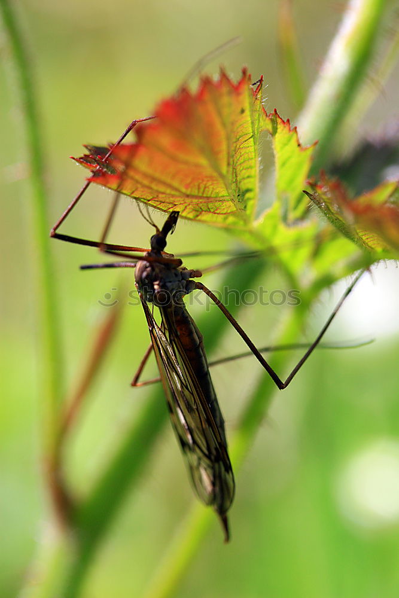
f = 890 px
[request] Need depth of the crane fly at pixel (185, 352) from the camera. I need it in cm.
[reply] 6.1 centimeters
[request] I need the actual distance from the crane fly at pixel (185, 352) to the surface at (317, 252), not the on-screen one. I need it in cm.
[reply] 1.1 centimeters
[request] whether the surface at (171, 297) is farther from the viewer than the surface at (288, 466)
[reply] nope
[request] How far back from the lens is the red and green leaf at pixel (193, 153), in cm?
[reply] 4.3 centimeters
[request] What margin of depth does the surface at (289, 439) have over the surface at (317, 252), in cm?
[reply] 3.0 centimeters
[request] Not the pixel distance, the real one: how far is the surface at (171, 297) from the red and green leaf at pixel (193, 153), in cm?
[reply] 2.2 centimeters
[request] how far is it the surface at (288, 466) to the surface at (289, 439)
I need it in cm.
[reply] 0.3 centimeters
